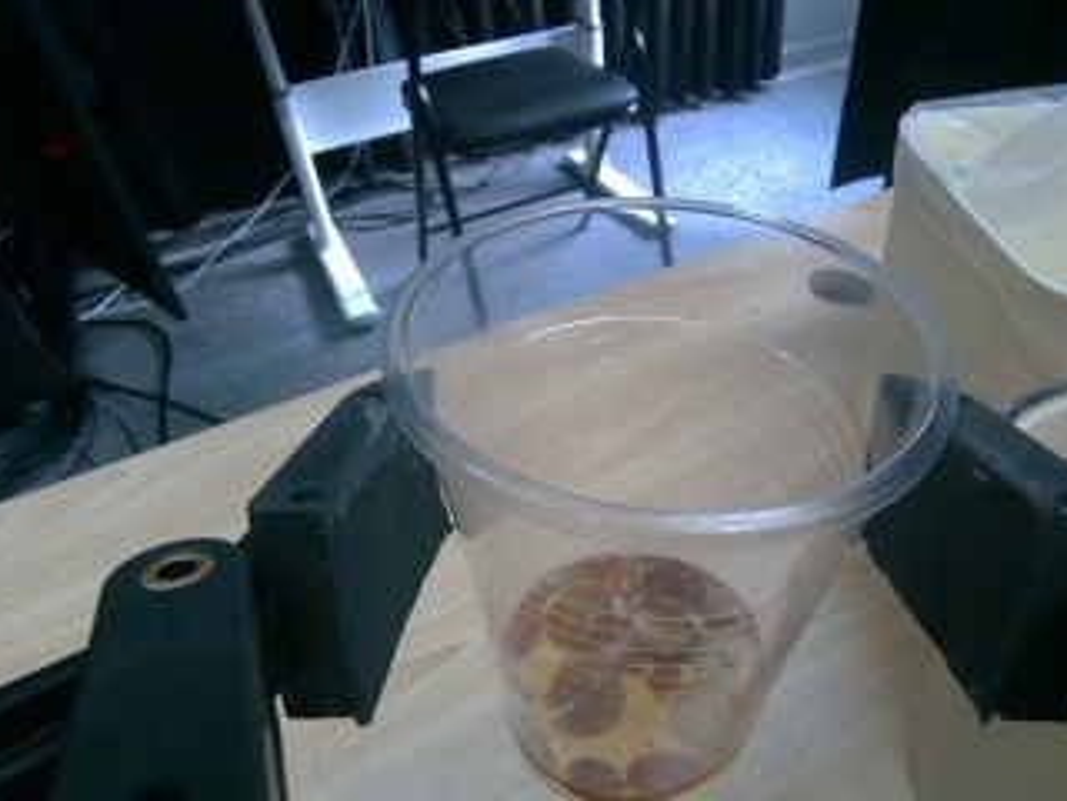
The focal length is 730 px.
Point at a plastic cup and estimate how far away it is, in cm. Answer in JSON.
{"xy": [648, 348], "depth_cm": 13.0}
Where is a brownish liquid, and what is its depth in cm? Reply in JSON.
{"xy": [631, 652], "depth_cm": 8.4}
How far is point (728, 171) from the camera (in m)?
2.008
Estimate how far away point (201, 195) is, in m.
1.908
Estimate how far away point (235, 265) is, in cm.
178.1
